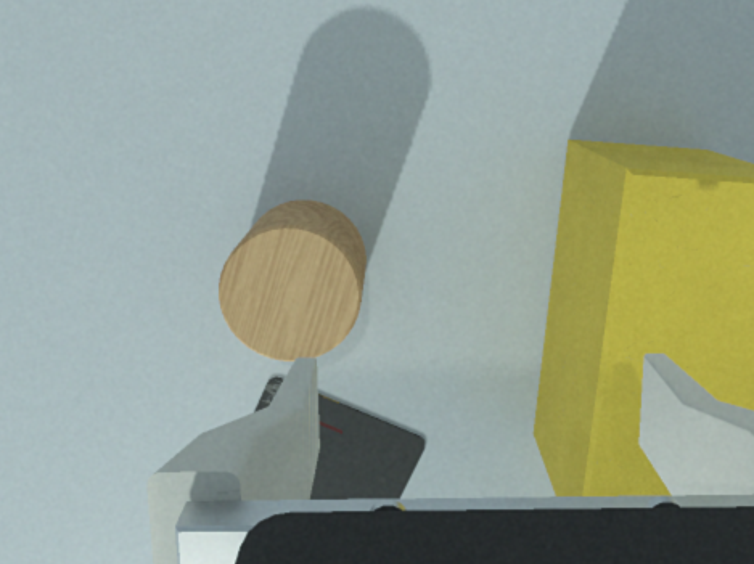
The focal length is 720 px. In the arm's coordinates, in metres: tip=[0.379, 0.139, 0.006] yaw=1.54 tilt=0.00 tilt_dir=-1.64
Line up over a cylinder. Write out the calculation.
Cylinder: pixel (295, 282)
Where the gripper would land: (448, 273)
Error right in the picture ≈ -0.041 m
Error up in the picture ≈ 0.009 m
Picture right, in the arm's axes = (cos(yaw), sin(yaw)) = (cos(1.54), sin(1.54)) = (0.031, 1.000)
Picture up, in the arm's axes = (-sin(yaw), cos(yaw)) = (-1.000, 0.031)
Move = error right × picture right + error up × picture up = -0.041 × (0.031, 1.000) + 0.009 × (-1.000, 0.031) = (-0.010, -0.041) m
Target = tip + move = (0.379, 0.139) + (-0.010, -0.041) = (0.369, 0.098) m
Length of the move = √((-0.010)² + (-0.041)²) = 0.042 m
Lined up before moving (within 0.02 m)? 0.042 ≥ 0.02, so no
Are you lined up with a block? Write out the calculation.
Block: pixel (659, 288)
Where the gripper would land: (448, 273)
Error right in the picture ≈ 0.044 m
Error up in the picture ≈ 0.013 m (as if seen from straight overhead; perspective puts the point's pixel below the landing spot)
Picture right, in the arm's axes = (cos(yaw), sin(yaw)) = (cos(1.54), sin(1.54)) = (0.031, 1.000)
Picture up, in the arm's axes = (-sin(yaw), cos(yaw)) = (-1.000, 0.031)
Move = error right × picture right + error up × picture up = 0.044 × (0.031, 1.000) + 0.013 × (-1.000, 0.031) = (-0.012, 0.044) m
Target = tip + move = (0.379, 0.139) + (-0.012, 0.044) = (0.367, 0.183) m
Length of the move = √((-0.012)² + 0.044²) = 0.046 m
Lined up (within 0.02 m)? 0.046 ≥ 0.02, so no
